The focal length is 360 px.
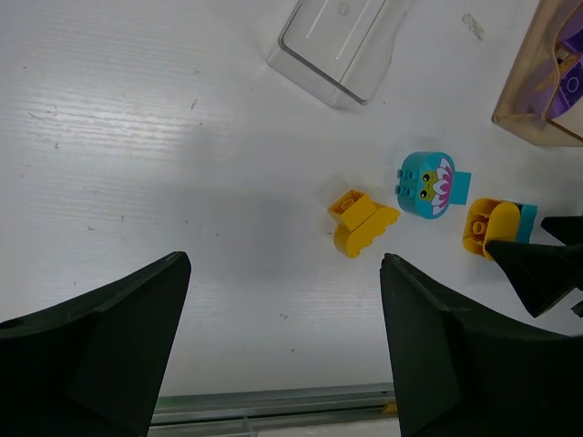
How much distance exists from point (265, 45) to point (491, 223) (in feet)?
0.90

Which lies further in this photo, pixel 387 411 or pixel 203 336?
pixel 387 411

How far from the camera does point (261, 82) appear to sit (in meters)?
0.30

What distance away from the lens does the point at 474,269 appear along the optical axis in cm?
40.4

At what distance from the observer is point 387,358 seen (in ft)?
1.31

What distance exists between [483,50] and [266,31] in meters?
0.22

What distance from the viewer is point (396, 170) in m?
0.35

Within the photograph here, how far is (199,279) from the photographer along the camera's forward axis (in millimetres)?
325

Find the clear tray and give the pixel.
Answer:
(342, 41)

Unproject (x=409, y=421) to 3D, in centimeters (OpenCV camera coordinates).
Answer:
(3.5, 5.9, 10.5)

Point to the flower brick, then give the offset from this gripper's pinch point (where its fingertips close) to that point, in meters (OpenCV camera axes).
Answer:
[428, 182], offset (0.133, -0.053, 0.181)

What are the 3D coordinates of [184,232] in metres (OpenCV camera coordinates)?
(-0.094, 0.009, 0.313)

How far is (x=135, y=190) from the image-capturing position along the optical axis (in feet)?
0.97

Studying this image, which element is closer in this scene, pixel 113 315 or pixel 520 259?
pixel 113 315

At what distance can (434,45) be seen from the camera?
0.34 meters

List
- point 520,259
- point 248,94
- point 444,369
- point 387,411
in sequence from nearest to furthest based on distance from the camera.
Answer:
point 444,369 < point 248,94 < point 520,259 < point 387,411

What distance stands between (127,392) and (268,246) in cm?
23.8

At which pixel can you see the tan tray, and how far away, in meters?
(533, 101), 0.335 meters

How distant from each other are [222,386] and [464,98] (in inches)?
14.79

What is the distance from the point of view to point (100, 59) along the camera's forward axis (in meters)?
0.27
